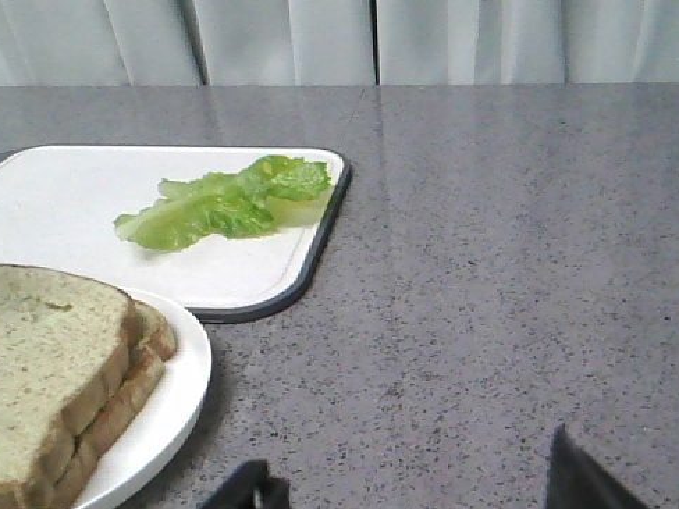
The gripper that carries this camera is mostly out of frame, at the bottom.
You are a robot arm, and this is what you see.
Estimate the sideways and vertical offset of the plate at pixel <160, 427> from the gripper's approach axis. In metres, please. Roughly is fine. 0.12 m to the left, 0.10 m down
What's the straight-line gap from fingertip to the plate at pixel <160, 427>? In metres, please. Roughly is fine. Approx. 0.25 m
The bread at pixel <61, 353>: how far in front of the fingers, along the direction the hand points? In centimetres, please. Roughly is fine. Approx. 20 cm
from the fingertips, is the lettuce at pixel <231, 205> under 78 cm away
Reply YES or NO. YES
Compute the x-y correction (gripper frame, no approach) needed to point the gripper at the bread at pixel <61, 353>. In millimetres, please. 165 mm to the left, 60 mm down
